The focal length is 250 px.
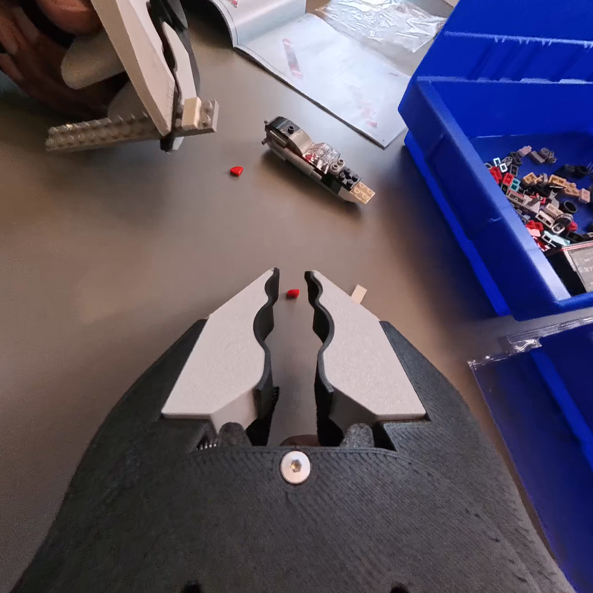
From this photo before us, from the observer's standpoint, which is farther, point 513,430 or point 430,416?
point 513,430

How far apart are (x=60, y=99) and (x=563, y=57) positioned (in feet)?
1.311

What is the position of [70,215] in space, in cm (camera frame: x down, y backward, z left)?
(-5.5, -17.0, 15.4)

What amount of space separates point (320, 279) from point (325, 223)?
0.093 metres

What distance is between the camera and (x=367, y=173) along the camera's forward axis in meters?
0.227

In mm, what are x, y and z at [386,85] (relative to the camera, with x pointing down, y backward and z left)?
(-238, -281, -101)

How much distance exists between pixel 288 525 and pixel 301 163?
215mm

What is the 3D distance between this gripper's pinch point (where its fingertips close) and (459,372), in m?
0.131

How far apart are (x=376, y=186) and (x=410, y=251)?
68mm

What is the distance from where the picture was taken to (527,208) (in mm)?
228

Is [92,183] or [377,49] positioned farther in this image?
[377,49]

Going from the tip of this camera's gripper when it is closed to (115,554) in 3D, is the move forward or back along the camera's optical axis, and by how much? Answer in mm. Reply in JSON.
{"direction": "back", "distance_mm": 113}

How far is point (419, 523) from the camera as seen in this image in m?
0.044

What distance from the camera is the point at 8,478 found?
11.6cm

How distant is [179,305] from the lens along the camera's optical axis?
0.518 feet

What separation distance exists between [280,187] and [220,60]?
17.3 centimetres

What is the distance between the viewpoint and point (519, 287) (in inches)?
6.03

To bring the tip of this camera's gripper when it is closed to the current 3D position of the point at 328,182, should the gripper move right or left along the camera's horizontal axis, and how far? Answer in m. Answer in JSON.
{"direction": "right", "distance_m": 0.028}

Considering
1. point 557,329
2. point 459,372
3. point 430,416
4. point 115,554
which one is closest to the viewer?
point 115,554

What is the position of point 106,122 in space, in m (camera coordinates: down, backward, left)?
(-0.099, -0.141, 0.107)

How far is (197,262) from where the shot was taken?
170mm

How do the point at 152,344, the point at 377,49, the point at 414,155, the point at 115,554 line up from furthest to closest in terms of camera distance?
1. the point at 377,49
2. the point at 414,155
3. the point at 152,344
4. the point at 115,554

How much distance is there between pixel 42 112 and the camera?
0.198 metres

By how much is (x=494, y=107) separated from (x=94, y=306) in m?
0.372

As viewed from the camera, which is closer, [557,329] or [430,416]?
[430,416]

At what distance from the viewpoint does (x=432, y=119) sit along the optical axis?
19.0cm

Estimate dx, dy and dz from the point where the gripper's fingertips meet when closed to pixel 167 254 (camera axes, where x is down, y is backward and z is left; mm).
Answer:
(-14, -17, 87)
